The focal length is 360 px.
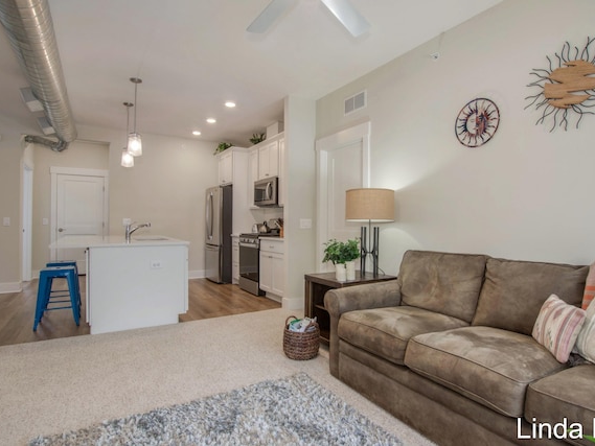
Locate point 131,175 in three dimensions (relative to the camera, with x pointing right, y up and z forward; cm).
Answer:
(-289, 82, 631)

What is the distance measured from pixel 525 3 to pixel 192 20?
2424 millimetres

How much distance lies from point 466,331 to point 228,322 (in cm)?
261

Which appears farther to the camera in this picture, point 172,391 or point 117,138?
point 117,138

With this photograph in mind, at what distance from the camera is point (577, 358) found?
5.12 feet

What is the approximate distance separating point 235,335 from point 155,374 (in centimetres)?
94

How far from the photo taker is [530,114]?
7.60 feet

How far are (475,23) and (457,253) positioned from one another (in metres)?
1.77

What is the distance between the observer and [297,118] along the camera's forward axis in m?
4.49

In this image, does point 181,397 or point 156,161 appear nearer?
point 181,397

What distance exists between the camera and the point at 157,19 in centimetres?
284

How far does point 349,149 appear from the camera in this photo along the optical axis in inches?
160

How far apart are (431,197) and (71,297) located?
3655 millimetres

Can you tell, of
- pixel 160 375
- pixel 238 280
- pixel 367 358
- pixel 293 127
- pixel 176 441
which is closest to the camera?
pixel 176 441

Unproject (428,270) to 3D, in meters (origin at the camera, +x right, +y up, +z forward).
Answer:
(0.99, -0.36, 2.65)

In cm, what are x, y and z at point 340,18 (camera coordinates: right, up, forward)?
(25, 119, 206)

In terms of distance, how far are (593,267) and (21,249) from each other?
22.7 ft

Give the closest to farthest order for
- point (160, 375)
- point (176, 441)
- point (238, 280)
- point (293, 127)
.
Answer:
point (176, 441)
point (160, 375)
point (293, 127)
point (238, 280)

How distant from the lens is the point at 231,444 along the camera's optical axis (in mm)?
1723

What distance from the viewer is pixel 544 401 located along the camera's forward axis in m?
1.29

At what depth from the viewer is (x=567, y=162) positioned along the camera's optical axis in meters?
2.12

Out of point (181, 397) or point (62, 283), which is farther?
point (62, 283)

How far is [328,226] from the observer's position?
4355 millimetres
